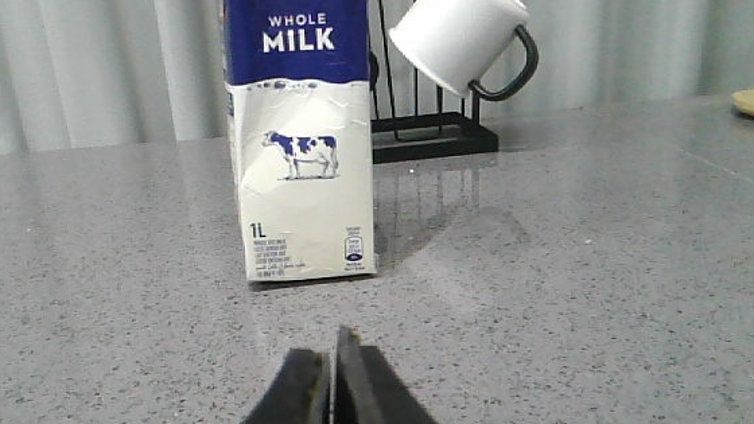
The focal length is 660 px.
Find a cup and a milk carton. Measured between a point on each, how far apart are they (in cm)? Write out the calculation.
Cup: pixel (462, 22), depth ≈ 53.8 cm
Milk carton: pixel (295, 28), depth ≈ 32.4 cm
Difference in the image plane ≈ 14.4 cm
Depth difference = 53.8 - 32.4 = 21.4 cm
Straight-line distance = √(difference in the image plane² + depth difference²) = √(14.4² + 21.4²) = 25.8 cm
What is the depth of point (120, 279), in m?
0.397
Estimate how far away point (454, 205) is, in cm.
48.1
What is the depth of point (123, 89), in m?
0.743
